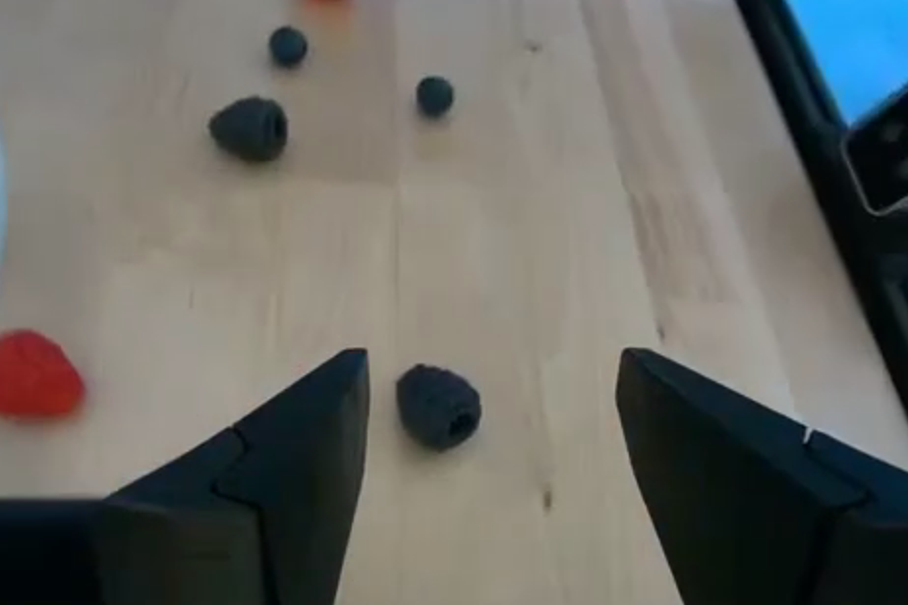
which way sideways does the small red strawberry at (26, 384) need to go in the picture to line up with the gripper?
right
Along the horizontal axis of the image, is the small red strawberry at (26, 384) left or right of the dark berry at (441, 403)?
left
